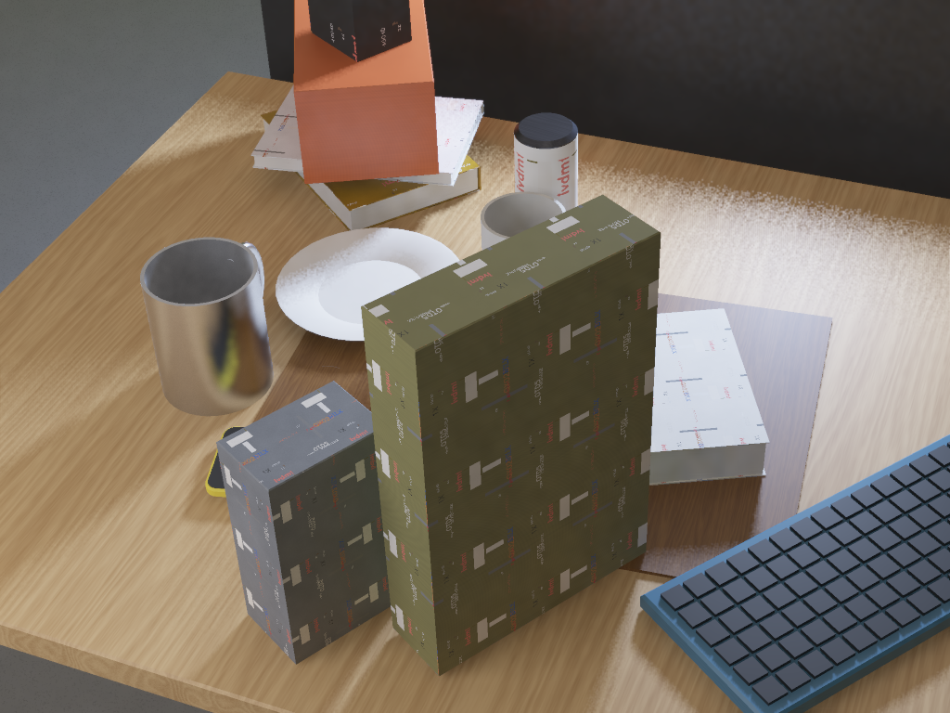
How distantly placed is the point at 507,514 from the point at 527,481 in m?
0.025

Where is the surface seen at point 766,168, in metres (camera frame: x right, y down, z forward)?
(0.275, -0.177, 1.514)

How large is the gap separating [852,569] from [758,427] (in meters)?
0.134

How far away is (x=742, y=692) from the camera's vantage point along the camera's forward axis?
1.018 m

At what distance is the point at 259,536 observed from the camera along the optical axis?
3.322ft

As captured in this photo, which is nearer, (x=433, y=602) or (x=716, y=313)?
(x=433, y=602)

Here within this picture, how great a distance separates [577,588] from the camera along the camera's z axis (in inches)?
43.26

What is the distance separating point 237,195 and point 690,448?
55.8 centimetres

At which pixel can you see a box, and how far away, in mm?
[308, 520], 1001 mm

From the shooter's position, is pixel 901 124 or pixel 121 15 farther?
pixel 121 15

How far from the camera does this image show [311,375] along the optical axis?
1.295 metres

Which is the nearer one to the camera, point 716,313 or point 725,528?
point 725,528

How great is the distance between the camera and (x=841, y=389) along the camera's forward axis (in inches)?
49.74

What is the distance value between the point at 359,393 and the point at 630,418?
30.8 centimetres

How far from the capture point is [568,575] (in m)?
1.083

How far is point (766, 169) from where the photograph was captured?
151.3 centimetres

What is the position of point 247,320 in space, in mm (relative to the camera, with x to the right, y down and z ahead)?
(-174, -27, 1228)

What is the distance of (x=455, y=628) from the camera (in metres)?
1.033
